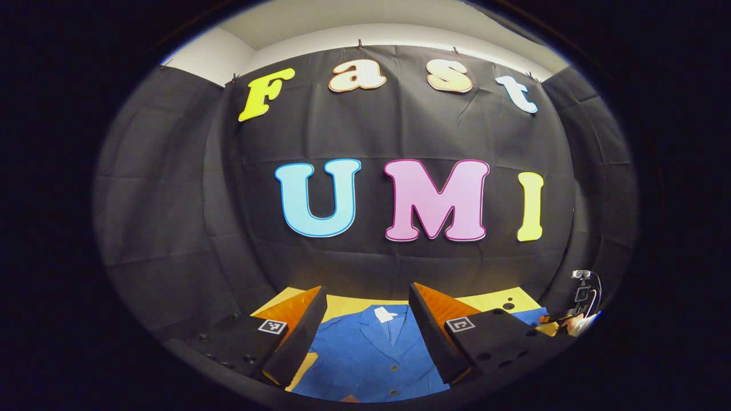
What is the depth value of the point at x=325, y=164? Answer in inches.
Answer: About 24.5 in.
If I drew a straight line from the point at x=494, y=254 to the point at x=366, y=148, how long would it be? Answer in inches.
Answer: About 25.4 in.
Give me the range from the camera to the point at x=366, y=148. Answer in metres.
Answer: About 0.594 m.
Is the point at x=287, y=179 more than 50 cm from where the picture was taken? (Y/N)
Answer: Y.
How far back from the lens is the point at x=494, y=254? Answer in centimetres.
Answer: About 53.8 cm.
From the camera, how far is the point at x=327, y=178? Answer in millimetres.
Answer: About 632 mm.
